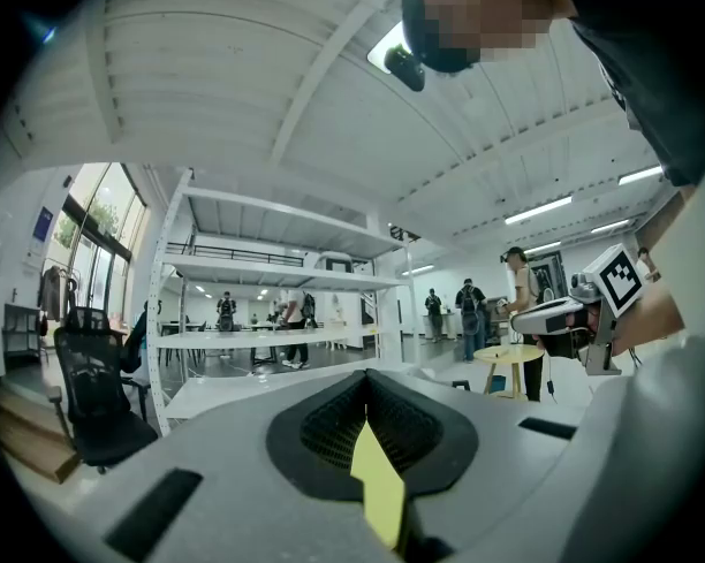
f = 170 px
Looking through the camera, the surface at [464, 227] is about 333.8 cm away.
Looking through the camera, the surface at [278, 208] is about 106.2 cm away.
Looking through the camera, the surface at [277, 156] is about 148.0 cm away.
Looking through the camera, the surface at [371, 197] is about 234.8 cm away.
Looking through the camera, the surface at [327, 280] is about 130.3 cm away.
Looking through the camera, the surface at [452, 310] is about 455.1 cm away.
